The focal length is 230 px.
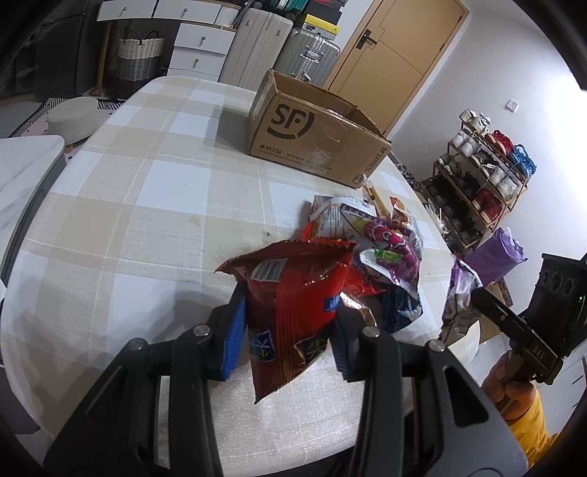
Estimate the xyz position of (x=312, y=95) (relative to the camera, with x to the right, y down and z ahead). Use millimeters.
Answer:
(55, -305, 432)

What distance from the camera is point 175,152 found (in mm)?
277

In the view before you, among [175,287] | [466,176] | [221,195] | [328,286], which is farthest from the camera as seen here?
[466,176]

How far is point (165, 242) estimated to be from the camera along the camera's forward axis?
19.3 cm

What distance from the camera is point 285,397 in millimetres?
150

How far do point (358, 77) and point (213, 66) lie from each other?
5.787 feet

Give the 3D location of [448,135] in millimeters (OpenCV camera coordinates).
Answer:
(1986, -1199, 2056)

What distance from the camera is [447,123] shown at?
2.043 m

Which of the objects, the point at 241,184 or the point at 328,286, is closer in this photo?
the point at 328,286

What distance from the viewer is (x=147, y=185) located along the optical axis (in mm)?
223

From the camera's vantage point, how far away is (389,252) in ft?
0.677

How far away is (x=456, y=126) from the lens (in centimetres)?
191.1

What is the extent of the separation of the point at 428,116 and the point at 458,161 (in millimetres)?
959

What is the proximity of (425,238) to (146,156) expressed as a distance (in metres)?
0.562

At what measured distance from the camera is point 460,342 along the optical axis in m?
0.284

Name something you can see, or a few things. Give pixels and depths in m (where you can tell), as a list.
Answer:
- shoe rack (484, 181)
- open SF cardboard box (312, 136): 0.328 m
- red snack bag (290, 294): 0.101 m
- checked tablecloth (147, 220): 0.197 m
- wicker basket (139, 55)

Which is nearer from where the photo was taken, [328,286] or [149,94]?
[328,286]

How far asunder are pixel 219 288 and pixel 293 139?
24.8 centimetres
